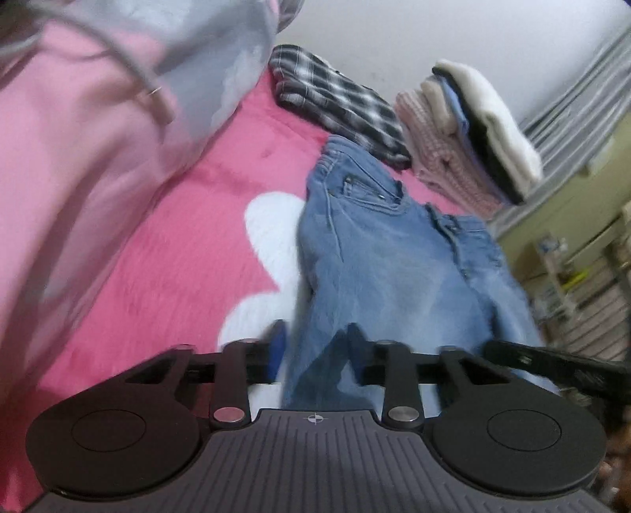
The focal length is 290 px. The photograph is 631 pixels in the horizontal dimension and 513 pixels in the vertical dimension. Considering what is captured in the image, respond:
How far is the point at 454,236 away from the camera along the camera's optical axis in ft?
1.158

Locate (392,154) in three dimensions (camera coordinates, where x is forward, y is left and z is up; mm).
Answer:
(413, -114, 157)

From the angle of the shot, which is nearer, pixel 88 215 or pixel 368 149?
pixel 88 215

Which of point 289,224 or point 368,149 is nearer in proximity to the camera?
point 289,224

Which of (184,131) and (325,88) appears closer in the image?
(184,131)

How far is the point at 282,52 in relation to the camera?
0.414 metres

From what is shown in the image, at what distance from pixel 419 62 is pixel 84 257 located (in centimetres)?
149.5

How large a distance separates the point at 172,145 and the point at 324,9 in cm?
128.7

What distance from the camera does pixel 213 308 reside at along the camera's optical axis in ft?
0.464

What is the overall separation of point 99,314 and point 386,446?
124 millimetres

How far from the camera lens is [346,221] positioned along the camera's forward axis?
0.240 meters

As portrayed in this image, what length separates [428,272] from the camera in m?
0.256

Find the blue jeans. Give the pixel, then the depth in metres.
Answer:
(379, 253), 0.237 metres

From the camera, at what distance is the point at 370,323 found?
174 millimetres

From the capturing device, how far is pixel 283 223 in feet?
0.686

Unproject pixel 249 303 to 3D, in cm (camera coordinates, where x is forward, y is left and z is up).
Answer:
(15.6, 3.6, -2.3)

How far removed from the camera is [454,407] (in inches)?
2.37

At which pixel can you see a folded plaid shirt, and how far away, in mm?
[339,107], 359 mm

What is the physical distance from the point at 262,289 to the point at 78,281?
10.2 cm
